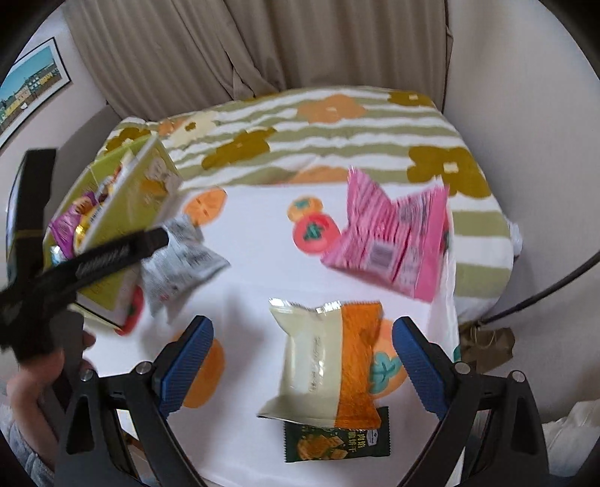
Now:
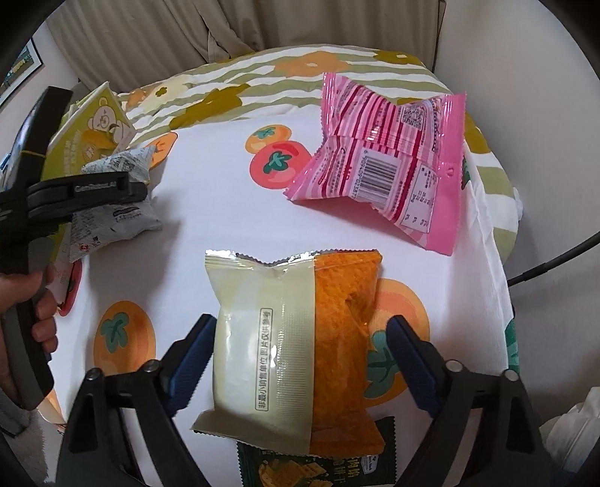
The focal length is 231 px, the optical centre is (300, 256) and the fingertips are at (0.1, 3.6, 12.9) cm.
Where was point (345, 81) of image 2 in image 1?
[364, 178]
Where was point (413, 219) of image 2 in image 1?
[404, 281]
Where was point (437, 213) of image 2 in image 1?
[422, 275]
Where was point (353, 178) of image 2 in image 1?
[366, 258]
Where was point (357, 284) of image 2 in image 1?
[366, 323]
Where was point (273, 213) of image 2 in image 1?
[311, 273]
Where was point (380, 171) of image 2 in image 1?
[384, 254]
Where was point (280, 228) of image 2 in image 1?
[317, 284]
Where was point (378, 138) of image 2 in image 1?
[384, 231]
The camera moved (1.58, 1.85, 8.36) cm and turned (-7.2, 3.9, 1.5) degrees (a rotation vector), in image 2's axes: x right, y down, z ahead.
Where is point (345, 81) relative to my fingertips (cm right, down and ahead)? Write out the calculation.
Same point in image 1: (364, 178)
Lens distortion: too large to triangulate
Depth by eye ≈ 12.8 cm
Right of the camera ≈ 3.2 cm
Down from the camera ≈ -12.6 cm
Offset = (right, down, depth) - fingertips = (3.2, -12.6, 12.8) - (0.1, 3.6, 12.9) = (3.1, -16.2, -0.1) cm
If I closed now, would that point be between the fingertips? no
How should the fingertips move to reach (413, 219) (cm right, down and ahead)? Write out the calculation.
Same point in image 1: (404, 281)
Lens distortion: too large to triangulate
Depth by eye ≈ 13.3 cm
Right of the camera ≈ 7.1 cm
Down from the camera ≈ -2.4 cm
Offset = (right, down, depth) - fingertips = (7.1, -2.4, 13.3) - (0.1, 3.6, 12.9) = (7.0, -6.0, 0.4) cm
If I closed now, would that point be between the fingertips? no
